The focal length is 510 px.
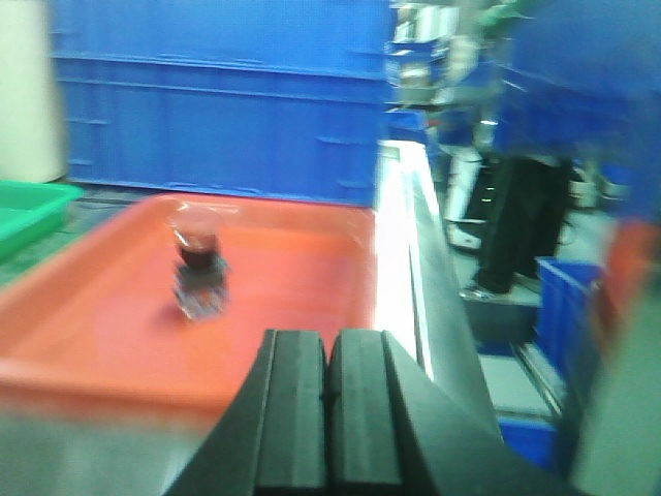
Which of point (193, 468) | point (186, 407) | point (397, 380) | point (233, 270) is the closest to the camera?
point (193, 468)

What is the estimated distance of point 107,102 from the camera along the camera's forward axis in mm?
633

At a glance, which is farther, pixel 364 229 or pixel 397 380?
pixel 364 229

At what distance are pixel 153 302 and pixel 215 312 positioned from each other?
0.175 feet

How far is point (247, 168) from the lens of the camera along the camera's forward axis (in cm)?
64.4

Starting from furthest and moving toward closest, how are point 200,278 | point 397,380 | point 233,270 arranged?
point 233,270, point 200,278, point 397,380

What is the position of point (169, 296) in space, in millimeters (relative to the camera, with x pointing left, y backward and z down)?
(128, -407, 51)

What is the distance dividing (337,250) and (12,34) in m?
0.463

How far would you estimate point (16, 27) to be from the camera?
23.48 inches

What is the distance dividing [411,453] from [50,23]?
698mm

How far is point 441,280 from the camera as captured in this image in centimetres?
40.5

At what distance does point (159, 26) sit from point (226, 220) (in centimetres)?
24.7

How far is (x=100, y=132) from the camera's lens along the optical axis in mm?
649

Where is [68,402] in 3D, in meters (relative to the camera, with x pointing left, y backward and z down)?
(0.139, -0.272, 0.091)

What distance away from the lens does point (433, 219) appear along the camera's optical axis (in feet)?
1.717

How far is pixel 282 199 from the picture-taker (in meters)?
0.613

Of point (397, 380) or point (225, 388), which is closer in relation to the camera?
point (397, 380)

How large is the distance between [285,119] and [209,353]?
353mm

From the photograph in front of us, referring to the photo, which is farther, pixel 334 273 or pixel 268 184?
pixel 268 184

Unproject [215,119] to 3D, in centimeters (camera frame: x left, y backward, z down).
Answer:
(14.2, -62.6, -13.8)

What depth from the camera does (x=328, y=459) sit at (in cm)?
7.6

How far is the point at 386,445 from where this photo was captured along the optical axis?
0.077m
